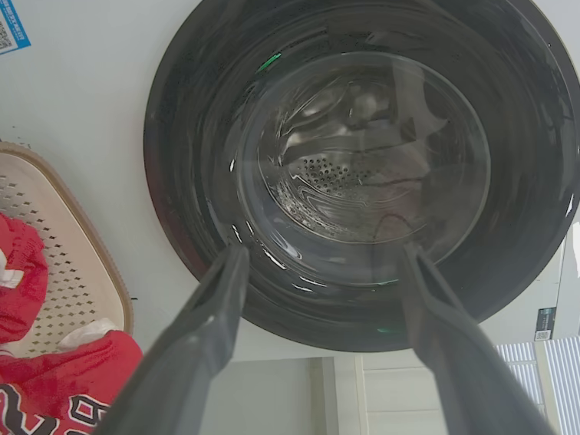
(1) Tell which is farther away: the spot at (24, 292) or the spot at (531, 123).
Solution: the spot at (24, 292)
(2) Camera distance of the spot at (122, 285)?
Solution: approximately 0.533 m
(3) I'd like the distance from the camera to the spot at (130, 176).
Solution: approximately 0.514 m
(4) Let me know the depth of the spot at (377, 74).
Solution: approximately 0.413 m
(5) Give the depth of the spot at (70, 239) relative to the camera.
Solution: approximately 0.501 m
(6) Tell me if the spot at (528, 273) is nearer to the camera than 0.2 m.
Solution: no
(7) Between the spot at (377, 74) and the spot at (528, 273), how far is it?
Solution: approximately 0.299 m
